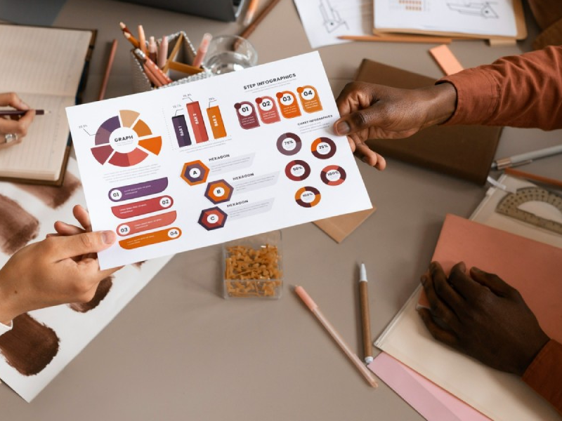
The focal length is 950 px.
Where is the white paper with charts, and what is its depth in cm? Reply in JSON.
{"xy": [216, 159], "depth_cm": 94.0}
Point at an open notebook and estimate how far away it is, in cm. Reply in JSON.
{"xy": [37, 87], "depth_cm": 113.7}
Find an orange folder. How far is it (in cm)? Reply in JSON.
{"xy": [528, 274], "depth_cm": 101.4}
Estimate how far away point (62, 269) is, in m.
0.898
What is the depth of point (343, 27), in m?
1.195
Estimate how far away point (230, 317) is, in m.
1.007
